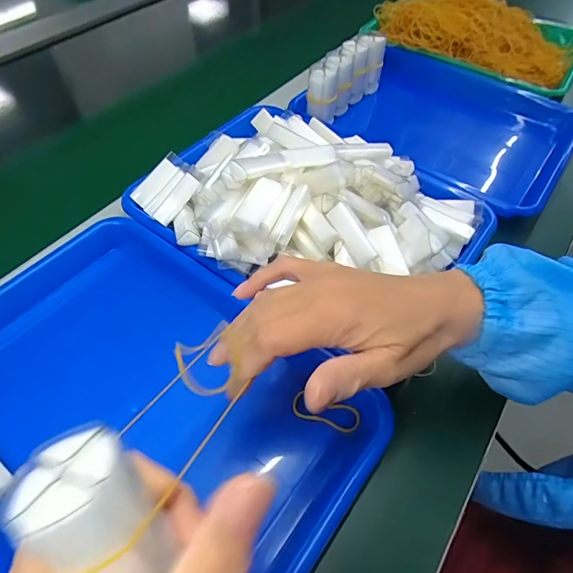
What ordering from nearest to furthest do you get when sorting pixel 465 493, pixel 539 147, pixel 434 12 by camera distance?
pixel 465 493
pixel 539 147
pixel 434 12

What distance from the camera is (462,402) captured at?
35.3cm

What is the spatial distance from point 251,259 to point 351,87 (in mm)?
320

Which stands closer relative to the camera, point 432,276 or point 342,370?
point 342,370

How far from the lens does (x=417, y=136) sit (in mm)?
591

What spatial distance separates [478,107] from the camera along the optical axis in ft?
1.880

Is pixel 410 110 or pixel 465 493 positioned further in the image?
pixel 410 110

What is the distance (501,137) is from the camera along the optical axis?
57.6cm

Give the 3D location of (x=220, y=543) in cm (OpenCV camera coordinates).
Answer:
(-2.1, 7.9, 12.6)

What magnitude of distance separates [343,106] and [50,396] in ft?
1.574

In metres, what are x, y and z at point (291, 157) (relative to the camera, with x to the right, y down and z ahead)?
(0.004, -0.121, 0.383)

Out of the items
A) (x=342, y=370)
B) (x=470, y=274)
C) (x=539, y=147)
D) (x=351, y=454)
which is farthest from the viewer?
(x=539, y=147)

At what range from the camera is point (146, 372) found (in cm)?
36.5

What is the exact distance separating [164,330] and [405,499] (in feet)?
0.855

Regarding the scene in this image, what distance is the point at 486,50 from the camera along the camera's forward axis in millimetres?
617

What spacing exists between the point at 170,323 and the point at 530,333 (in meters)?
0.287

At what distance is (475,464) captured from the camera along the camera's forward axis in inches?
13.35

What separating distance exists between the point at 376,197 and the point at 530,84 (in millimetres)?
375

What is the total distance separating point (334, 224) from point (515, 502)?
0.829ft

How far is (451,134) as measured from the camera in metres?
0.582

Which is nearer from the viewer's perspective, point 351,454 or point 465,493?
point 351,454

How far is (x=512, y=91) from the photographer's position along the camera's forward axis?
0.573 metres

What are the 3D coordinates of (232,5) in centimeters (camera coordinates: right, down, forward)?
(-22.1, -115.2, 166.7)
